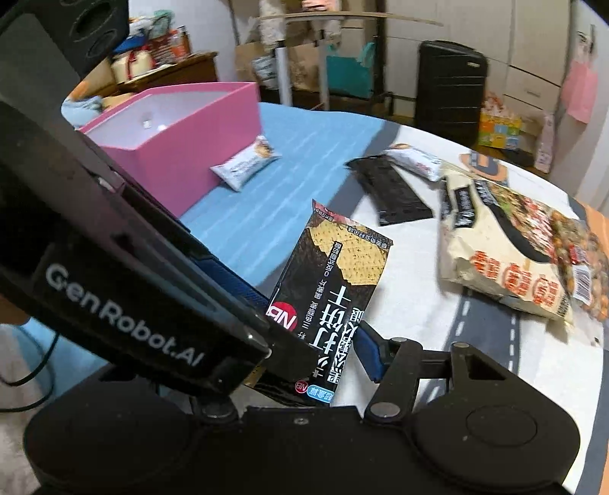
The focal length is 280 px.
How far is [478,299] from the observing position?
213mm

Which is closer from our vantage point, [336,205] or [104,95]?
[336,205]

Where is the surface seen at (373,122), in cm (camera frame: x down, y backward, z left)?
(-26.4, -46.6, -13.3)

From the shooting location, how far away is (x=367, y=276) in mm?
155

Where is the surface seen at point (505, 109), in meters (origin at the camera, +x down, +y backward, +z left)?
(-0.884, -1.112, -1.150)

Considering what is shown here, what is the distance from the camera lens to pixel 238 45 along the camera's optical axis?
1.403 m

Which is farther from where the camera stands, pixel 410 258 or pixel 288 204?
pixel 288 204

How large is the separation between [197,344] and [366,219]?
0.261 metres

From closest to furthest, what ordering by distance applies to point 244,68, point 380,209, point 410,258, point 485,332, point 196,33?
point 485,332 < point 410,258 < point 380,209 < point 196,33 < point 244,68

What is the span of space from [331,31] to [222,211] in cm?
164.1

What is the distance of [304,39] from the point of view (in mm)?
1284

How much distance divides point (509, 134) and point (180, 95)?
164.3cm

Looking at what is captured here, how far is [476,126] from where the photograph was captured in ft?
3.795

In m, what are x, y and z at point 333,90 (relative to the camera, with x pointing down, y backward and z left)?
(-0.924, -1.296, -0.171)

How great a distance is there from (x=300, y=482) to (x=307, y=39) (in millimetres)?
1858

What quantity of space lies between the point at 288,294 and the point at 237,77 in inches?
77.69

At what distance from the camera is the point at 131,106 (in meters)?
0.418

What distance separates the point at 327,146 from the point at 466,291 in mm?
297

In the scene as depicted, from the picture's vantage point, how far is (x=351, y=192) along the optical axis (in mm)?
327

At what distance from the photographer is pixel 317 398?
0.132 meters

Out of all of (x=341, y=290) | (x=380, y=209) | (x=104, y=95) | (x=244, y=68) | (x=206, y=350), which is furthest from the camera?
(x=244, y=68)

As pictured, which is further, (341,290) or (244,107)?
(244,107)

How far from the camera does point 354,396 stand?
7.09 inches
